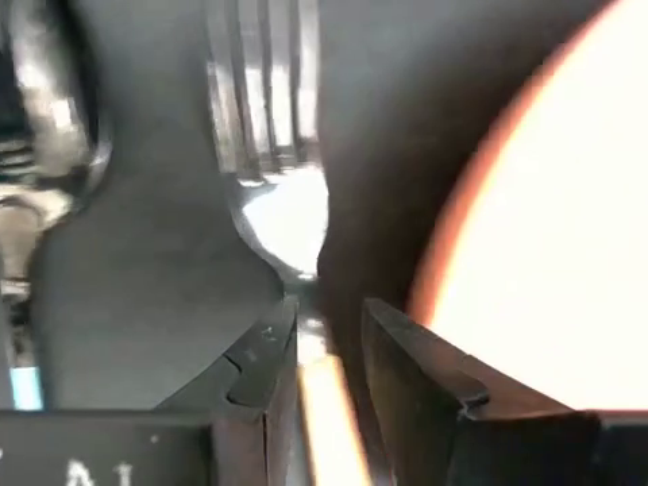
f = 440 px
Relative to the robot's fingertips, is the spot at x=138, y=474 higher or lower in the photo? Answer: Lower
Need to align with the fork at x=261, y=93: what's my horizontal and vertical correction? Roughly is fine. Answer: Left 2 cm and up 5 cm
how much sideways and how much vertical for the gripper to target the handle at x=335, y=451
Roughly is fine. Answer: Right 0 cm and down 4 cm
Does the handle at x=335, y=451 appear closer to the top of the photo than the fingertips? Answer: No
